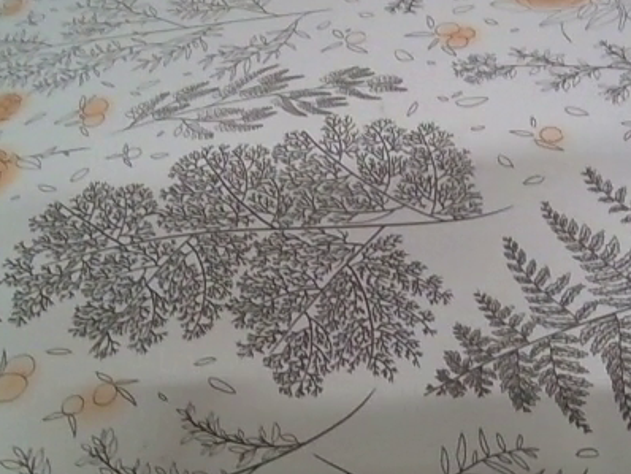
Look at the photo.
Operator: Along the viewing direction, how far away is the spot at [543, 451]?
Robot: Around 13.8 centimetres
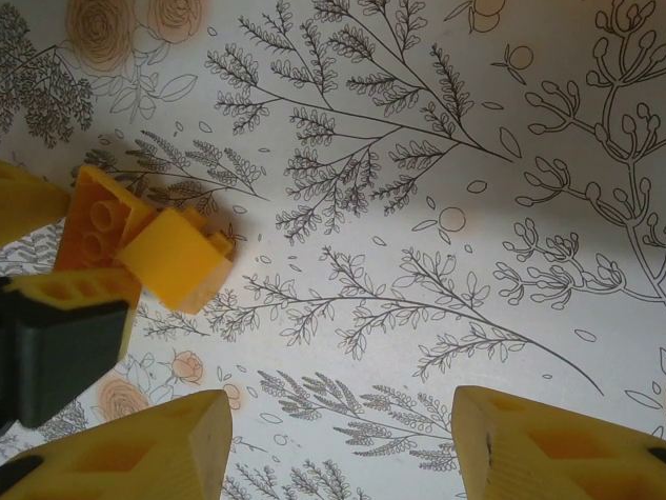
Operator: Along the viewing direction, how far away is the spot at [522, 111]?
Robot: Around 13.0 centimetres
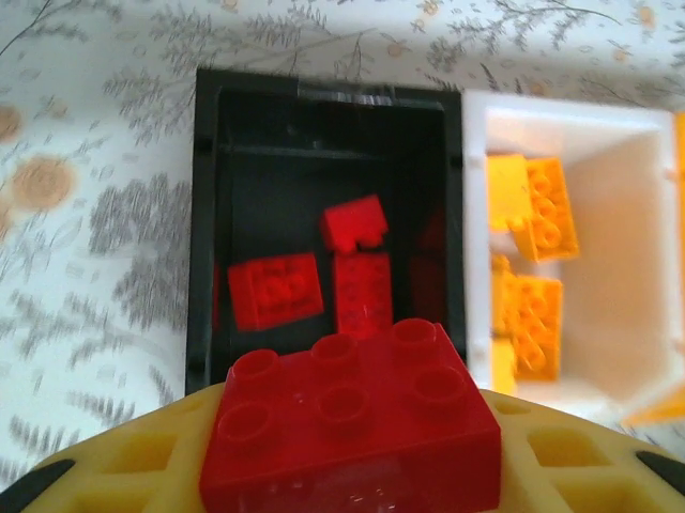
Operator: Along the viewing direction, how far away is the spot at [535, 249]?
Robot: Around 25.7 centimetres
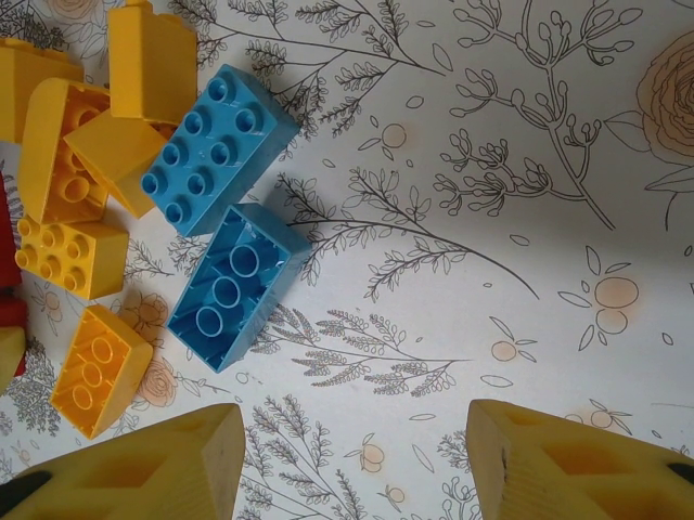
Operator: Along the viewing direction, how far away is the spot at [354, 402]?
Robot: Around 18.2 centimetres
